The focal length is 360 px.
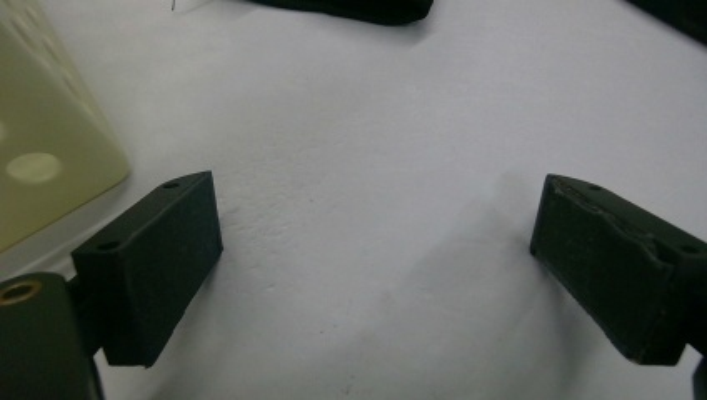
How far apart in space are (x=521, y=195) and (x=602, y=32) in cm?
8.9

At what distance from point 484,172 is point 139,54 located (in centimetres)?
12.8

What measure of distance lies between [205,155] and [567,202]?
10.0cm

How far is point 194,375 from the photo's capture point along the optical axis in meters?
0.087

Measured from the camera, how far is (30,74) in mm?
73

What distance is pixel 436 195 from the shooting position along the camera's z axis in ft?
0.361

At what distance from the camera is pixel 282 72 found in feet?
0.423

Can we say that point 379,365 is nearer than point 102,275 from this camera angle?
No

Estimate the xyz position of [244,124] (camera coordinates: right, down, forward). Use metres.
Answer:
(-0.036, -0.025, 0.119)

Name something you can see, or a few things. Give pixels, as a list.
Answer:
- yellow-green mesh basket [40, 167]

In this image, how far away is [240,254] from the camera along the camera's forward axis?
0.101m

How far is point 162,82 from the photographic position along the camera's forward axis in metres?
0.125

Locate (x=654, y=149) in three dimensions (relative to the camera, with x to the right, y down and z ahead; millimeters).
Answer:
(101, -17, 121)

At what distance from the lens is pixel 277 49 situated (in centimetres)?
13.4

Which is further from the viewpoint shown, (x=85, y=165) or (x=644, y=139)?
(x=644, y=139)

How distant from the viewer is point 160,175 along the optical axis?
0.361 ft

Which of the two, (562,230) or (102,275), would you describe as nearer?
(102,275)

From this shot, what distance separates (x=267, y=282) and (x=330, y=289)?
0.056ft
